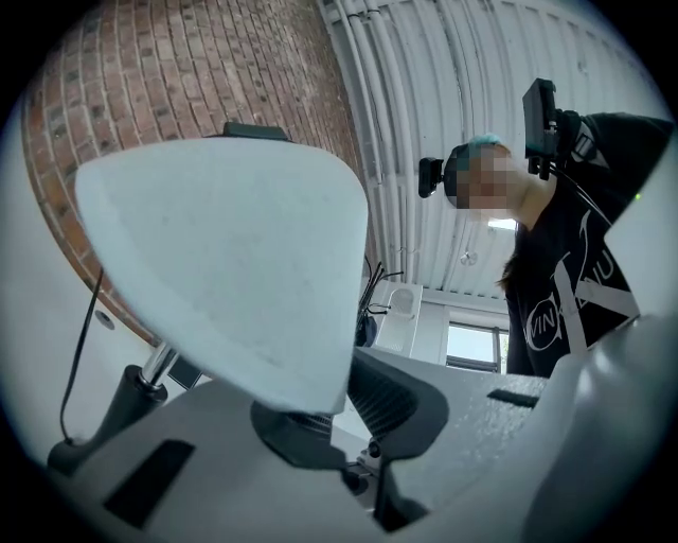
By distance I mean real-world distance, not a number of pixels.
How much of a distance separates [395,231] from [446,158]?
3.157 feet

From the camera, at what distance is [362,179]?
142.6cm

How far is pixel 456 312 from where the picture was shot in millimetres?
2243

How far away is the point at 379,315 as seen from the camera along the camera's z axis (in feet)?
3.907

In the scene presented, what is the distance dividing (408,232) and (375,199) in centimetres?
50.3

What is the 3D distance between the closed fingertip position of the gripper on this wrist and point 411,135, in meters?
1.962

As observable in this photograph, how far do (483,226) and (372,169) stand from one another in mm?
1480

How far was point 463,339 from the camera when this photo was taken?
85.02 inches

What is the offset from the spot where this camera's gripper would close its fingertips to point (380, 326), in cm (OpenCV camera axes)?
(28.6, 36.6, 101.1)

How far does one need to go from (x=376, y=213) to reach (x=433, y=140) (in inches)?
38.92

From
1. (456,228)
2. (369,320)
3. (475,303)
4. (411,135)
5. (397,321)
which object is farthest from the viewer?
(475,303)

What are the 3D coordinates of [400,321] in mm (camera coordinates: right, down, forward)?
(445, 391, 1113)

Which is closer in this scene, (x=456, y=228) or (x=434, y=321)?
(x=456, y=228)

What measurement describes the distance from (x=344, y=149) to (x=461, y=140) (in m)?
1.195

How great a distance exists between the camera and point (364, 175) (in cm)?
144.9

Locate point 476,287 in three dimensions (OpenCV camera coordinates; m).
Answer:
(2.170, 0.303, 2.117)

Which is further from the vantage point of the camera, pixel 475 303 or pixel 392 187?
pixel 475 303

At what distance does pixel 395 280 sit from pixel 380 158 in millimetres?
1574

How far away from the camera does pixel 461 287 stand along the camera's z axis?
7.430 ft

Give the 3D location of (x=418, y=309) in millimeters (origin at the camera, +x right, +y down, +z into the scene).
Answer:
(587, 301, 1116)

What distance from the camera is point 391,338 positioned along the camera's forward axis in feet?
3.433

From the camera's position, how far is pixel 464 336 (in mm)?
2188

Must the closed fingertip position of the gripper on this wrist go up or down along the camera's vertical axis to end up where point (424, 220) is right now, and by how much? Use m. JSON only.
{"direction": "up", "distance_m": 0.674}

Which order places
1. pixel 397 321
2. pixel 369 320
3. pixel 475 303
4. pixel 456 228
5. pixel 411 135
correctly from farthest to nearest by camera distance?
1. pixel 475 303
2. pixel 456 228
3. pixel 411 135
4. pixel 397 321
5. pixel 369 320

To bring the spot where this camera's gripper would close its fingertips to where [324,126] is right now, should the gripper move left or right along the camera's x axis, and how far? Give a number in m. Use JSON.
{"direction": "left", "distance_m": 0.109}

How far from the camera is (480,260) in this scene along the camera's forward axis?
1.810 metres

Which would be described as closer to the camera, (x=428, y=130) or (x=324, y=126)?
(x=324, y=126)
